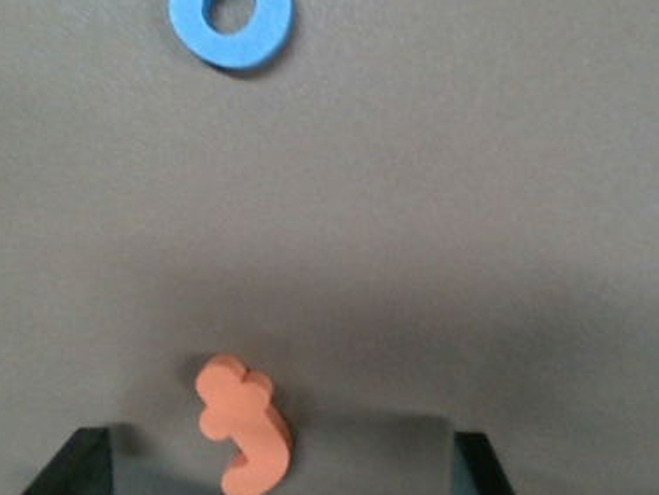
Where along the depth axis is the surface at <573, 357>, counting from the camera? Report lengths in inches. Approx. 6.1 inches
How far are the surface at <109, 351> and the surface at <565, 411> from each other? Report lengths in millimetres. Approx. 105 millimetres
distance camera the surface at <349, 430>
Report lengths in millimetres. Approx. 159 millimetres
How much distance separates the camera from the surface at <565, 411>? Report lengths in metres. Approx. 0.157 metres
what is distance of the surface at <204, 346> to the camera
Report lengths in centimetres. Approx. 15.6 centimetres
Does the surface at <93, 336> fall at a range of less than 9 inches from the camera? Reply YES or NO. YES
